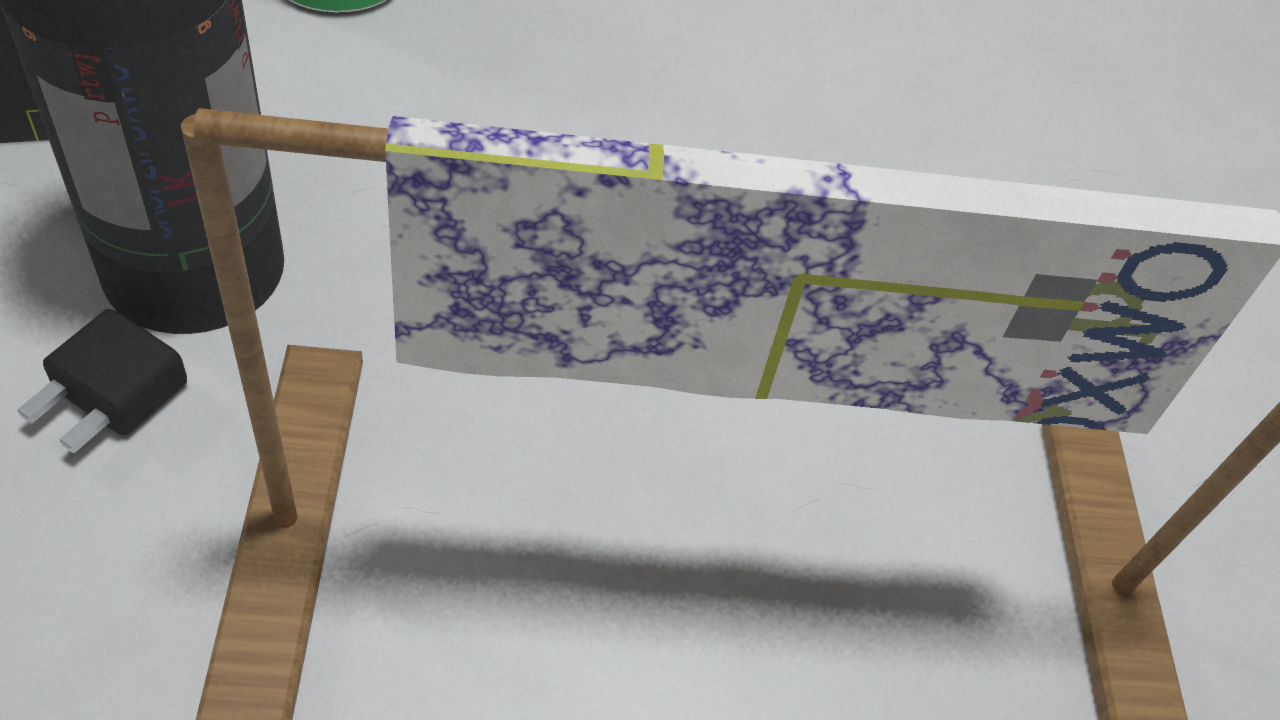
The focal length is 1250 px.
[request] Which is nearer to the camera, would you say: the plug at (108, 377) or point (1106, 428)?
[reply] Point (1106, 428).
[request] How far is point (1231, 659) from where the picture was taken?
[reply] 48.5 cm.
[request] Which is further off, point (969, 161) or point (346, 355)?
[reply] Point (969, 161).
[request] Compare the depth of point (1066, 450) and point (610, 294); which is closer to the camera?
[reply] Point (610, 294).
